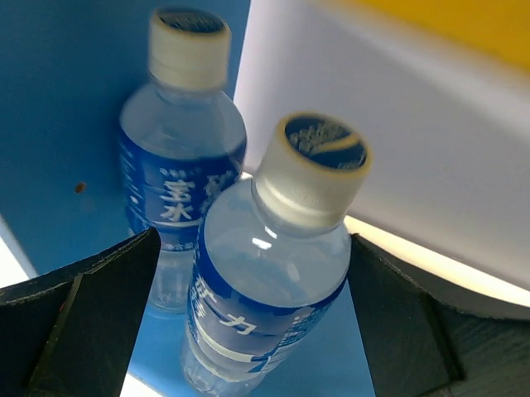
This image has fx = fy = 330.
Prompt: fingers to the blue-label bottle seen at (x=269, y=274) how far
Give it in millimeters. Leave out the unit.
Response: 51

